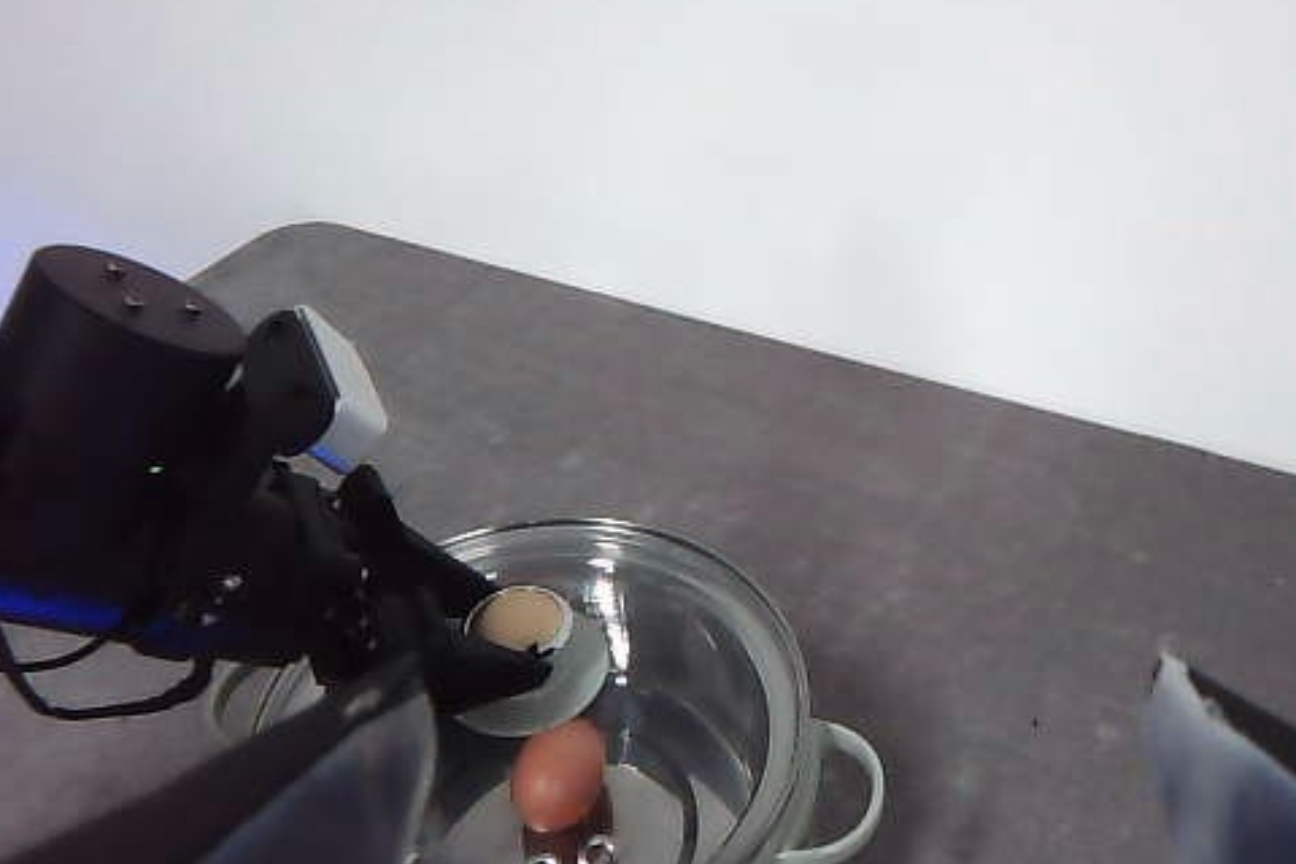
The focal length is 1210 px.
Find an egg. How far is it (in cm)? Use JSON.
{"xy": [557, 773], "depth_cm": 56.2}
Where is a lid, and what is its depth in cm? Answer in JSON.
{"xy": [676, 652], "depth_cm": 60.0}
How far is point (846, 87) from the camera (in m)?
0.840
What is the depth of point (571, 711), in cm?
49.7
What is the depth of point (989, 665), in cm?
73.1
